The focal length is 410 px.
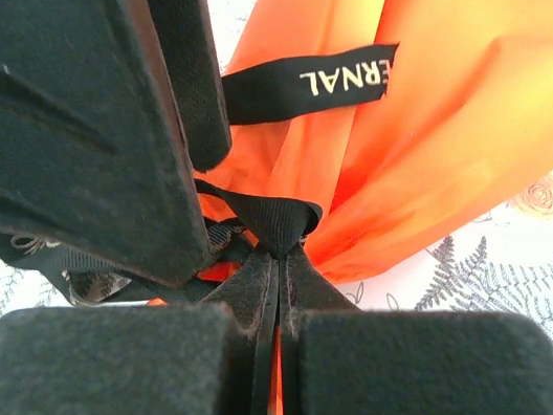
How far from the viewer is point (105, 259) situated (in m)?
0.083

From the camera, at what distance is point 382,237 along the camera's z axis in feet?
0.557

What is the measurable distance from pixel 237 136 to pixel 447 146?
0.300ft

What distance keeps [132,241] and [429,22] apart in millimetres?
187

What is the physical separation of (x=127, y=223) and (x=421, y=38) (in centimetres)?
17.8

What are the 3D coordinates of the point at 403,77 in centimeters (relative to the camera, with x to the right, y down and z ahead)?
(6.1, -6.3, 19.4)

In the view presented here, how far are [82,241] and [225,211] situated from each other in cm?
9.5

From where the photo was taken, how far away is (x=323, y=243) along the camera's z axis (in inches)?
6.77

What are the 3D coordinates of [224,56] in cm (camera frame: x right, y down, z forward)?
(-3.2, -9.3, 25.0)

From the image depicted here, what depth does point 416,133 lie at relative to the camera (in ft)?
0.614

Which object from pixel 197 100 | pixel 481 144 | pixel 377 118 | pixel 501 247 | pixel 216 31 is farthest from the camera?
pixel 216 31

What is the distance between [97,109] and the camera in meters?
0.062

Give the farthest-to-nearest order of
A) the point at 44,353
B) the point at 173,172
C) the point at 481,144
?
1. the point at 481,144
2. the point at 173,172
3. the point at 44,353

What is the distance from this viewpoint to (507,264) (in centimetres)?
21.1

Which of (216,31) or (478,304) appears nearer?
(478,304)

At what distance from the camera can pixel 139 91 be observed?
6.1 centimetres

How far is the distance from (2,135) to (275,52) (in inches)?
5.65

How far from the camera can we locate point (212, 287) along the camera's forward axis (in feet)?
0.535

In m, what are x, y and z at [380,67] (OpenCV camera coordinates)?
(0.047, -0.063, 0.180)

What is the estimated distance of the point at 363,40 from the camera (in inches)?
7.30

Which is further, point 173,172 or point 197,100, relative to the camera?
point 197,100

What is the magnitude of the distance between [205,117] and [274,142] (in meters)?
0.068

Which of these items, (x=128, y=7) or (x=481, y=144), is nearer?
(x=128, y=7)
